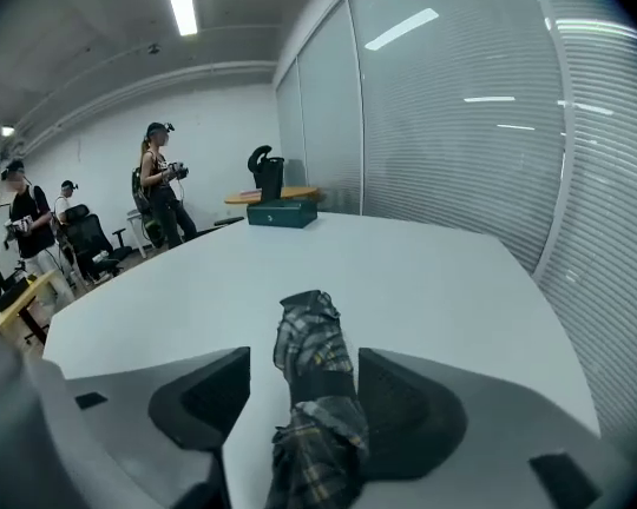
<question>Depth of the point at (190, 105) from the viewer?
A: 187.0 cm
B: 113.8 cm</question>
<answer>A</answer>
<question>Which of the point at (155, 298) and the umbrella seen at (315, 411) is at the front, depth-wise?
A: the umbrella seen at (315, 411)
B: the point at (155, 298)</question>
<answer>A</answer>
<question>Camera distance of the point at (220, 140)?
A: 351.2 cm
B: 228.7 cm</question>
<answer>B</answer>
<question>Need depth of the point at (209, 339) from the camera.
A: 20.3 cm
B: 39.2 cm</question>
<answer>A</answer>
